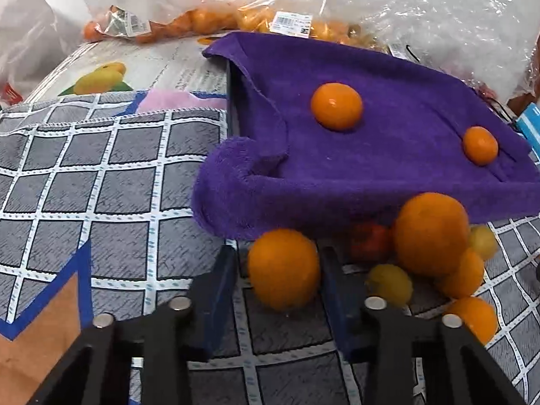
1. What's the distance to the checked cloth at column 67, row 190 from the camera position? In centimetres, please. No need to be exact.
13 cm.
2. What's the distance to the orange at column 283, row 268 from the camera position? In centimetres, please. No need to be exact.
10 cm.
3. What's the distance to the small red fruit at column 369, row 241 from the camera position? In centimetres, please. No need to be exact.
12 cm.
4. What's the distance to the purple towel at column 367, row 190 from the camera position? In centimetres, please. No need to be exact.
12 cm.
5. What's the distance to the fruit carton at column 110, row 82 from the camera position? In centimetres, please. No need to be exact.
21 cm.
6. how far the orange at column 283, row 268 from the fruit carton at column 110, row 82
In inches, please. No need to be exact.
10 in.
